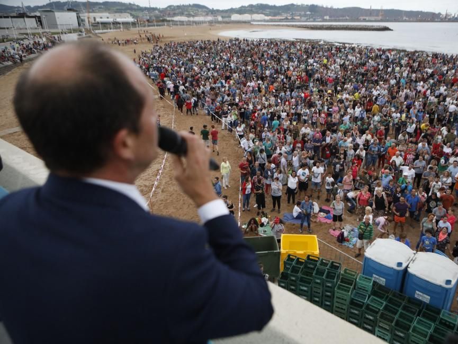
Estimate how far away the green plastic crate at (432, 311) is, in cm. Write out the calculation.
Edge pixels: (422, 310), (440, 313)
Physical size ≈ 35.8 cm
Apparent size = sqrt((440 - 422)^2 + (313 - 310)^2) = 18 px
Focal length ≈ 320 px
Distance = focal length * physical size / apparent size = 320 * 35.8 / 18 = 636.4 cm
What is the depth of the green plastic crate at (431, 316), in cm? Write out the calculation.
Edge pixels: (422, 310), (439, 317)
Physical size ≈ 35.7 cm
Apparent size = sqrt((439 - 422)^2 + (317 - 310)^2) = 18 px
Distance = focal length * physical size / apparent size = 320 * 35.7 / 18 = 634.7 cm
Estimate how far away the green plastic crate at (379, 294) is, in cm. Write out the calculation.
Edge pixels: (372, 290), (387, 295)
Physical size ≈ 33.8 cm
Apparent size = sqrt((387 - 372)^2 + (295 - 290)^2) = 16 px
Distance = focal length * physical size / apparent size = 320 * 33.8 / 16 = 676.0 cm
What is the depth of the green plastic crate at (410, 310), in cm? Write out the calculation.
Edge pixels: (401, 306), (417, 312)
Physical size ≈ 35.9 cm
Apparent size = sqrt((417 - 401)^2 + (312 - 306)^2) = 17 px
Distance = focal length * physical size / apparent size = 320 * 35.9 / 17 = 675.8 cm
